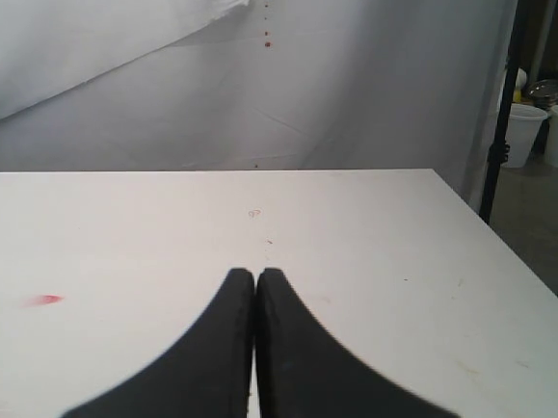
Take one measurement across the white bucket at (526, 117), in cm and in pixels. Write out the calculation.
Actual size: about 36.2 cm
Edge pixels: (518, 166), (530, 106)
Size in the image = sqrt((530 - 518)^2 + (166 - 106)^2) = 61 px
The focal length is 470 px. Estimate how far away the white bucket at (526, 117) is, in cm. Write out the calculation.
Distance = focal length * actual size / size in the image = 470 * 36.2 / 61 = 278.9 cm
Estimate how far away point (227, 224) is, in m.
0.565
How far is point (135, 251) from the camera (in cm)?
51.2
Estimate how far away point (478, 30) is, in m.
0.927
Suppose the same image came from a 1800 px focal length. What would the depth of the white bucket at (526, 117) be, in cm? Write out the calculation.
Distance = focal length * actual size / size in the image = 1800 * 36.2 / 61 = 1068.2 cm
